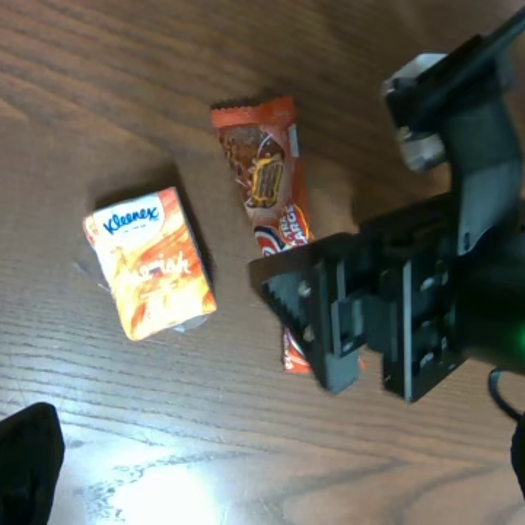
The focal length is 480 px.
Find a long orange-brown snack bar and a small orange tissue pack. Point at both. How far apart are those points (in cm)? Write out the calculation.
Long orange-brown snack bar: pixel (255, 129), depth ≈ 27.9 cm
Small orange tissue pack: pixel (139, 232), depth ≈ 25.6 cm
Difference across the image ≈ 8.8 cm
Depth difference = 27.9 - 25.6 = 2.3 cm
Distance = √(difference across the image² + depth difference²) = √(8.8² + 2.3²) = 9.1 cm
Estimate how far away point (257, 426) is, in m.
0.316
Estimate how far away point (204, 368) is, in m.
0.304
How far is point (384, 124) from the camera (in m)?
0.325
